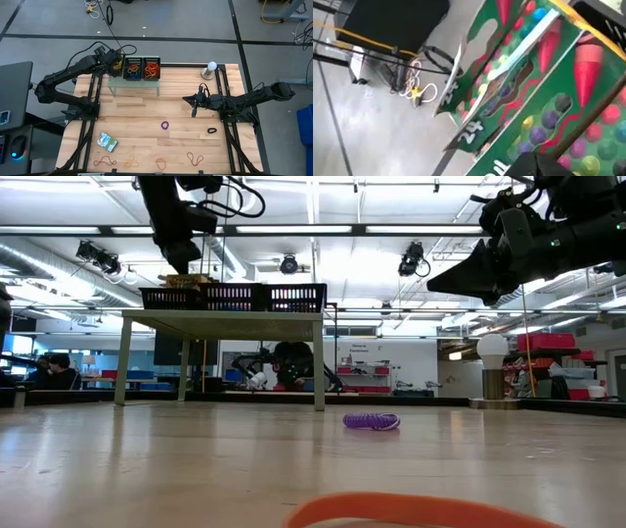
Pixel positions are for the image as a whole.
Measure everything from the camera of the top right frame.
how far to the crayon box at pixel column 580, row 123 from the fingertips
(Unit: mm) Roughly is fine.
25 millimetres.
